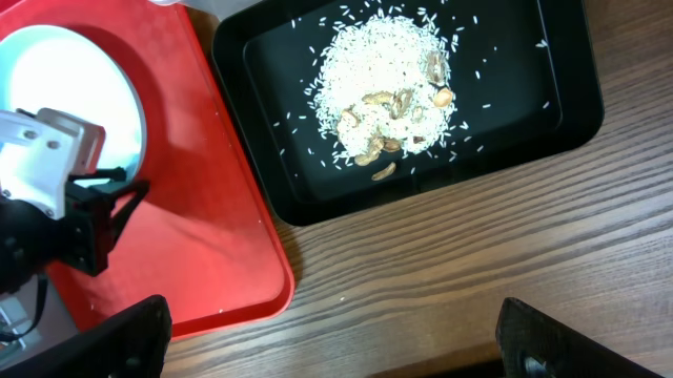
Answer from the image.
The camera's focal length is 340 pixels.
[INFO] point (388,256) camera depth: 34.3 centimetres
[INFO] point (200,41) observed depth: 31.9 centimetres
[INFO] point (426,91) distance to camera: 29.3 centimetres
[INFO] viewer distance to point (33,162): 24.3 centimetres
